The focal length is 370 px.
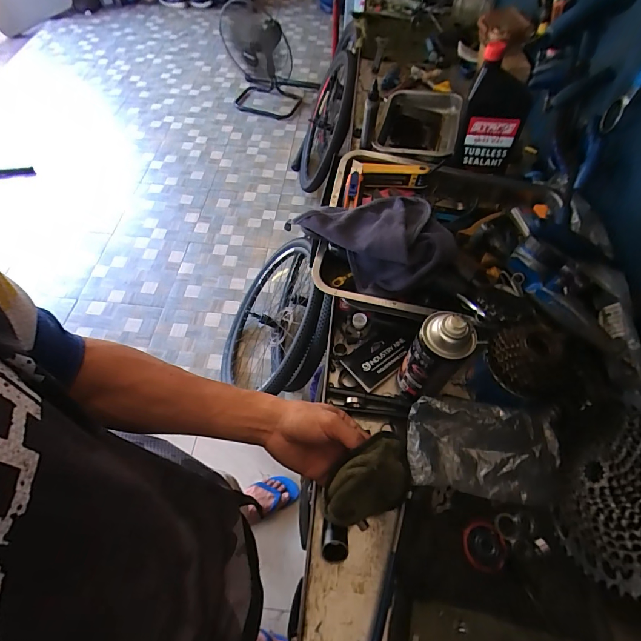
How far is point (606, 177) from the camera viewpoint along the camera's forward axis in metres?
0.588

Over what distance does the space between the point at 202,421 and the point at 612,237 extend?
653mm

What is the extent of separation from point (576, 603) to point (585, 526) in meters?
0.090

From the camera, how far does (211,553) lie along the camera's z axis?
0.386 m

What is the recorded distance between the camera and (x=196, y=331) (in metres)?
1.616

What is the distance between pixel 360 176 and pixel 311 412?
40.6cm

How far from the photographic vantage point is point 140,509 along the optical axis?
0.966 feet

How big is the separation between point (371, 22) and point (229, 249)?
1.095 meters

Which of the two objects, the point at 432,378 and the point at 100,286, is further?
the point at 100,286

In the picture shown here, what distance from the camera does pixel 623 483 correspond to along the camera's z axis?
0.372 meters

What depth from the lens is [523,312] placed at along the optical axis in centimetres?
52.0

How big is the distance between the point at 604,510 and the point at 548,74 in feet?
2.284

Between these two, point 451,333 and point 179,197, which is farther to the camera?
point 179,197

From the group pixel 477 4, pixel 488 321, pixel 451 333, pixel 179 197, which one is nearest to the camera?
pixel 451 333

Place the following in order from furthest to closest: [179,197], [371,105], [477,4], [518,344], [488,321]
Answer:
[179,197] > [477,4] > [371,105] > [488,321] > [518,344]

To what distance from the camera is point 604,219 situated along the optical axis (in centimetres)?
58.8

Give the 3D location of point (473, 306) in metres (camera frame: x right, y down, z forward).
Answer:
(0.216, -0.019, 0.523)

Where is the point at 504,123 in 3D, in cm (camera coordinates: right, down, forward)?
(32.4, -34.6, 64.9)

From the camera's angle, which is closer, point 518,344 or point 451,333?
point 451,333

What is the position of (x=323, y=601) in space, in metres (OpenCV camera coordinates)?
(0.003, 0.321, 0.422)

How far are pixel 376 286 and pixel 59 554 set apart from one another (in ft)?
1.459

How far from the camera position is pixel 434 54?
102.7 centimetres

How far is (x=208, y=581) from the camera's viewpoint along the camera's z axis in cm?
36.8
